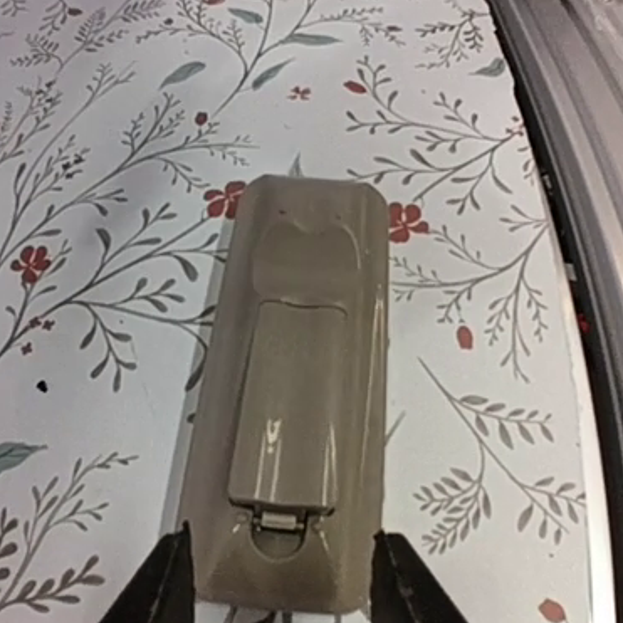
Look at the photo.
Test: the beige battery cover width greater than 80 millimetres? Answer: no
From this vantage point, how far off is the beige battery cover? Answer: about 118 millimetres
